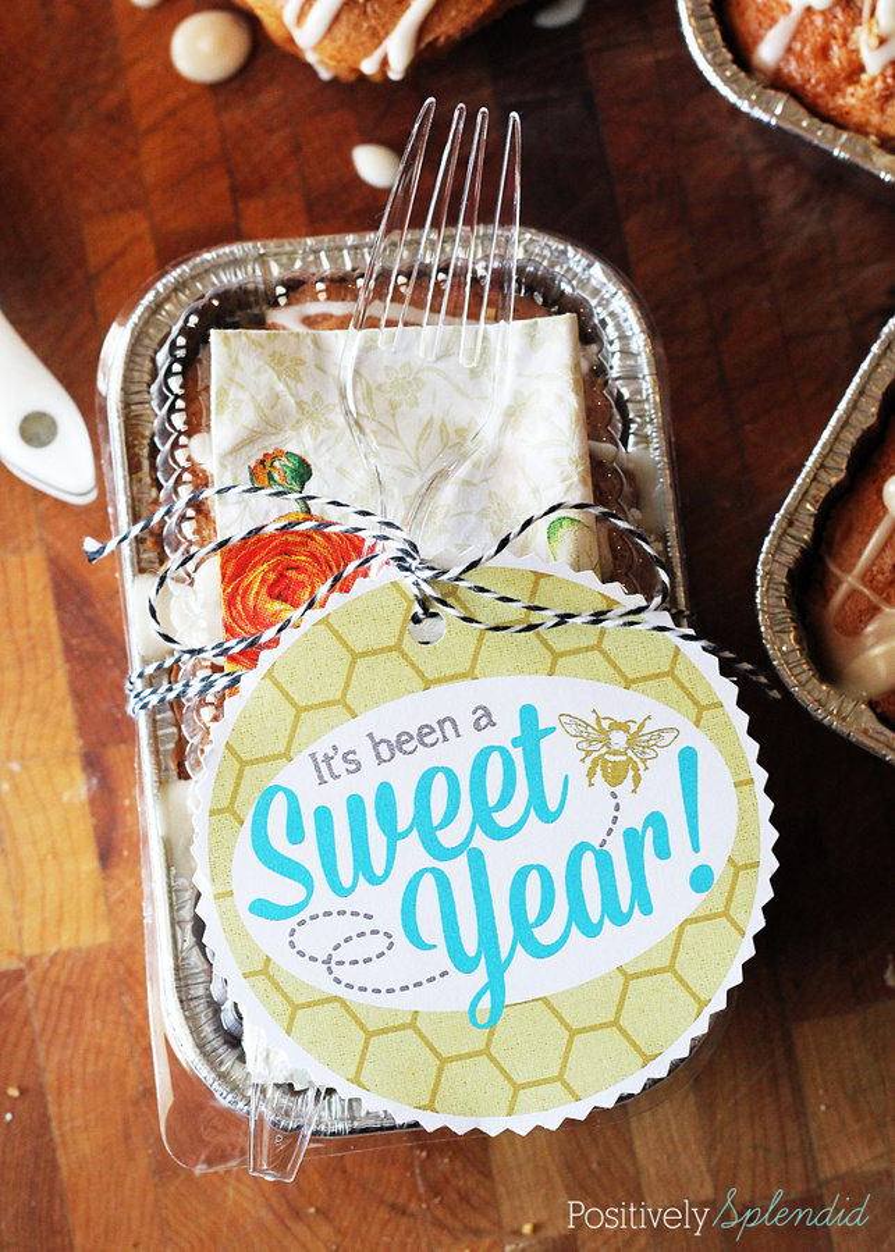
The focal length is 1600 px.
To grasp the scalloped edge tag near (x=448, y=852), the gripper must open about 9 centimetres.
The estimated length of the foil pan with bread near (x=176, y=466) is 16 centimetres.
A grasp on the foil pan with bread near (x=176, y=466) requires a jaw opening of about 10 centimetres.
